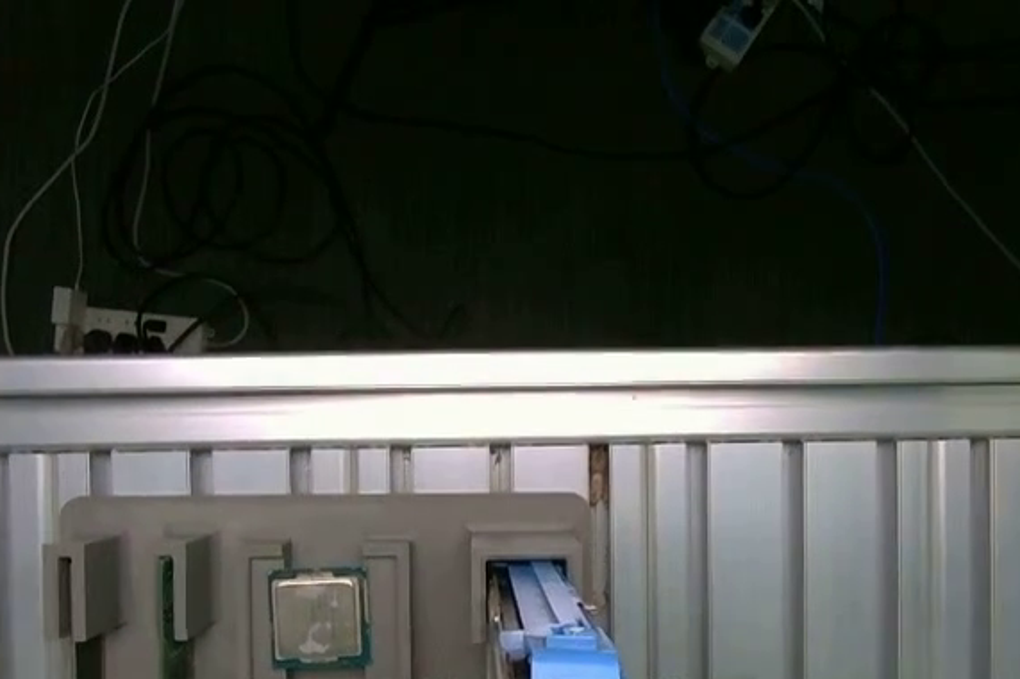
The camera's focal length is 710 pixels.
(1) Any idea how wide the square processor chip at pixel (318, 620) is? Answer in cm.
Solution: 3.6 centimeters
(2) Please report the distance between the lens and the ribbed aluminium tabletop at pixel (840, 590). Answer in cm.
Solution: 29.1 centimeters
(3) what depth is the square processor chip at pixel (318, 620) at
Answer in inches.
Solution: 10.3 inches
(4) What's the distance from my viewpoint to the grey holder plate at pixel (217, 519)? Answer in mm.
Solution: 272 millimeters
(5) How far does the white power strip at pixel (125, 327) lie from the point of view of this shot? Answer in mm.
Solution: 1086 millimeters
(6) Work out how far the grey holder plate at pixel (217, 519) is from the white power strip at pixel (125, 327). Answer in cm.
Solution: 97.2 centimeters
